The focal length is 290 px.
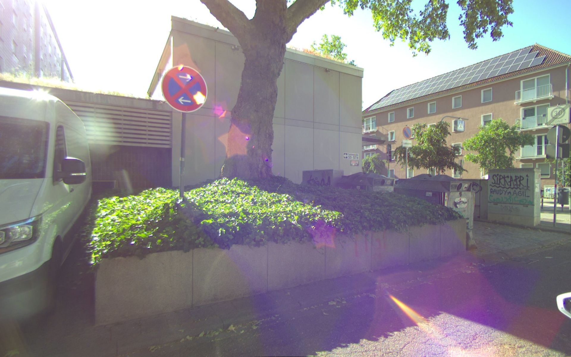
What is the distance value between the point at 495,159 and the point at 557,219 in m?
17.2

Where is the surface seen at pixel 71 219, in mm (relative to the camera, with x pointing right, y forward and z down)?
(-3478, 4704, 592)

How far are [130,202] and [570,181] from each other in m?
34.4

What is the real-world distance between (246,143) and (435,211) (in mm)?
4681

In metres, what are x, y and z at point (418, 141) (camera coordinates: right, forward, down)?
(8.85, 19.81, -2.56)

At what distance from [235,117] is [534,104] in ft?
115

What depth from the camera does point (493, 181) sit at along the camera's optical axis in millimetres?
10802

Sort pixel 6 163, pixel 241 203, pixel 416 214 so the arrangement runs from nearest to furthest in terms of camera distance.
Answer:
pixel 6 163, pixel 241 203, pixel 416 214

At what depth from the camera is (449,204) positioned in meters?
7.22

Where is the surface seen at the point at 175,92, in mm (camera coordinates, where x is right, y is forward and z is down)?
(-1522, 3981, -1156)

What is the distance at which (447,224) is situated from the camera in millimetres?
6261

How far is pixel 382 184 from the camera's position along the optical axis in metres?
9.64

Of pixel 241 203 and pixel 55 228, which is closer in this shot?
pixel 55 228

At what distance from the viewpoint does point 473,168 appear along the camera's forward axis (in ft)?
113

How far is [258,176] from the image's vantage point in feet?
24.0

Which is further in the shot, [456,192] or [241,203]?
[456,192]

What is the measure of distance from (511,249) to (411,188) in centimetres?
250

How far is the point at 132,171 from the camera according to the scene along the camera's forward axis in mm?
11365

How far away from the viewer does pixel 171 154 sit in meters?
11.1

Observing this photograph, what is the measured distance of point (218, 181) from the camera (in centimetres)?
727

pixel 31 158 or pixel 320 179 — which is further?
pixel 320 179

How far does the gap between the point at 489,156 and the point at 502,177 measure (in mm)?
19911

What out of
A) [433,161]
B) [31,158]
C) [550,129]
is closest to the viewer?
[31,158]
